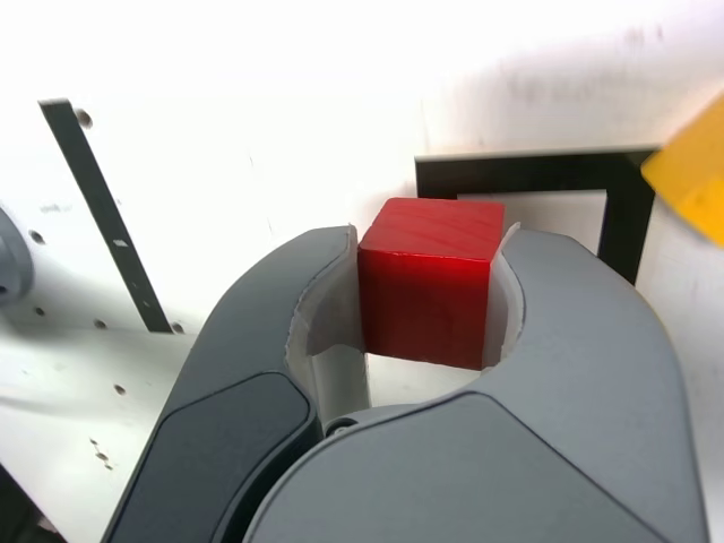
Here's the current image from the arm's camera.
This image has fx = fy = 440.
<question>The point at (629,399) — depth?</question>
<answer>Approximately 60 millimetres.</answer>
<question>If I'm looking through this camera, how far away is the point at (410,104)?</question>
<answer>Approximately 183 millimetres.</answer>
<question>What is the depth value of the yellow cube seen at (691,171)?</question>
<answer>Approximately 147 millimetres.</answer>
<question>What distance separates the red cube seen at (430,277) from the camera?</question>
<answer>Approximately 115 millimetres.</answer>
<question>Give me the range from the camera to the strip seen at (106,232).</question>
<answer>Approximately 260 millimetres.</answer>
